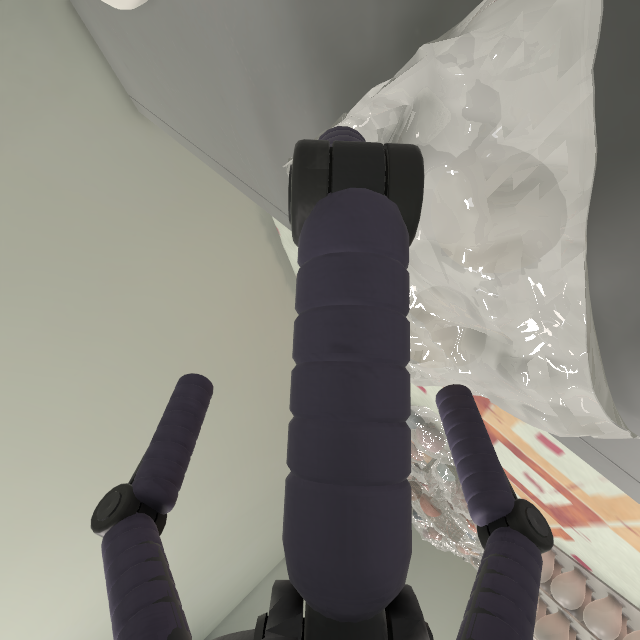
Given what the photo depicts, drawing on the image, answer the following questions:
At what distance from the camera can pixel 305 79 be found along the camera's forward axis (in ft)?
0.46

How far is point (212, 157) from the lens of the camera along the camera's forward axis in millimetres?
299

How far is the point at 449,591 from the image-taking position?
2.48m

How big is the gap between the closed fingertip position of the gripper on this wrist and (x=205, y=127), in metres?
0.21

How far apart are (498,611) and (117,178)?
0.49 m

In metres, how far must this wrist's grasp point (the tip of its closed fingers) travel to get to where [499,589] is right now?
0.08

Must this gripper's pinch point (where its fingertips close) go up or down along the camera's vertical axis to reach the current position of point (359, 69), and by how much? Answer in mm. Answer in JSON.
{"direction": "up", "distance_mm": 80}

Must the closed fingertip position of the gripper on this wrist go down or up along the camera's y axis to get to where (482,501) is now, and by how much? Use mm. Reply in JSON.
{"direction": "down", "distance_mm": 49}

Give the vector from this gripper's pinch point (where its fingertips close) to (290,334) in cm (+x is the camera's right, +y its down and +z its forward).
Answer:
(-7.2, 3.0, 75.3)

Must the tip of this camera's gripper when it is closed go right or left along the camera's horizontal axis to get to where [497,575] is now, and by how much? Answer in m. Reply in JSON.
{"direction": "right", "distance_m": 0.040}

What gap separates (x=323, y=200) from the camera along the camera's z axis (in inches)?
1.75

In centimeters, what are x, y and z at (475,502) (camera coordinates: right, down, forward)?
(4.6, 5.4, 11.2)

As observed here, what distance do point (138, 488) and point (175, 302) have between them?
1.699ft

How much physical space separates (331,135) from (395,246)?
0.05 m

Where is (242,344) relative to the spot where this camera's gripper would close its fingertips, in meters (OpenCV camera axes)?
(-0.162, 0.047, 0.648)

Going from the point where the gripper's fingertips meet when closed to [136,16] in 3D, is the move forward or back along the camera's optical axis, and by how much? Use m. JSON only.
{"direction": "forward", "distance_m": 0.093}

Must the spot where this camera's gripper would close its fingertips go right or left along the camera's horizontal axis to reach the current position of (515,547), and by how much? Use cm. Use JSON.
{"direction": "right", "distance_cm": 4.8}

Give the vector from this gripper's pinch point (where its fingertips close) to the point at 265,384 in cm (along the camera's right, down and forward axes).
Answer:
(-14.0, 15.8, 82.0)

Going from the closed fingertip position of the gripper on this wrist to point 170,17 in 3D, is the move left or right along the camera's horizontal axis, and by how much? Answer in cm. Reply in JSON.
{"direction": "left", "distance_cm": 7.8}

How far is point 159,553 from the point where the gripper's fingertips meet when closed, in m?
0.08
